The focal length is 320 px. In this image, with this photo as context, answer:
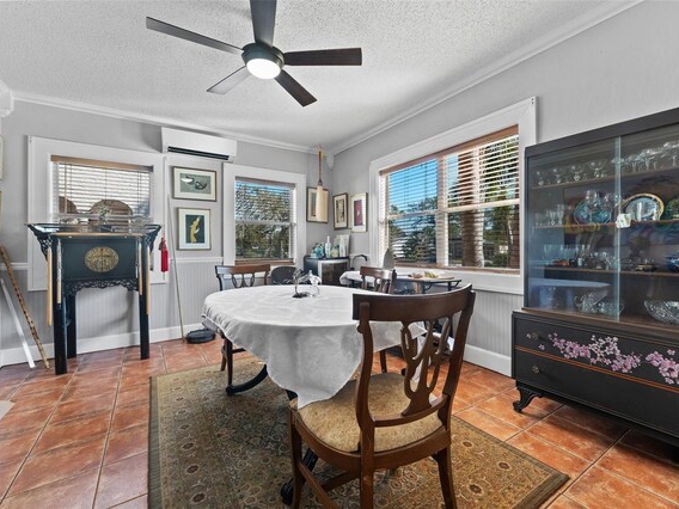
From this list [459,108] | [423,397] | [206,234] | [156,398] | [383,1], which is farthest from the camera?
[206,234]

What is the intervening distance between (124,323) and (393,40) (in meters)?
3.98

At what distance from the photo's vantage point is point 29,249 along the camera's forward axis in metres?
3.32

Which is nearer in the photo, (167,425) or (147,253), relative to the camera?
(167,425)

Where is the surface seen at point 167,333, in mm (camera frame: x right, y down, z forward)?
(-2087, 969, 3986)

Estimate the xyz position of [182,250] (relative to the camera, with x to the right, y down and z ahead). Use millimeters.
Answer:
(-1959, -54, 4079)

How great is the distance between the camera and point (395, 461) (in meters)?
1.09

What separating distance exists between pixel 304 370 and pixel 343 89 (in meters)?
2.78

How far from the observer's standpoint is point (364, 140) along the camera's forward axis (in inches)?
174

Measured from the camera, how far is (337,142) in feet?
15.6

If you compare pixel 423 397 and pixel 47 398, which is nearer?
pixel 423 397

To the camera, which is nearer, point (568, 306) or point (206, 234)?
point (568, 306)

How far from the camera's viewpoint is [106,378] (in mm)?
2852

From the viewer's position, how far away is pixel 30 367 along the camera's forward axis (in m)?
3.12

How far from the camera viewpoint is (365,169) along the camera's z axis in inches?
174

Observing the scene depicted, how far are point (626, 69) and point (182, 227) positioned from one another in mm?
4400

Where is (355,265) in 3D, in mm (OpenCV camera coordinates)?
(239, 162, 4604)

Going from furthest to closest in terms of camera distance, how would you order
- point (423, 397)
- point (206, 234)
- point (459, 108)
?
1. point (206, 234)
2. point (459, 108)
3. point (423, 397)

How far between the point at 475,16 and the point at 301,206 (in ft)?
10.6

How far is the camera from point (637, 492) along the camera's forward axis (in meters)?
1.41

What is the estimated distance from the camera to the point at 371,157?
169 inches

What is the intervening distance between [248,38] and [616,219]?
2.80 meters

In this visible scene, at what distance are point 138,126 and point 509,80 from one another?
396cm
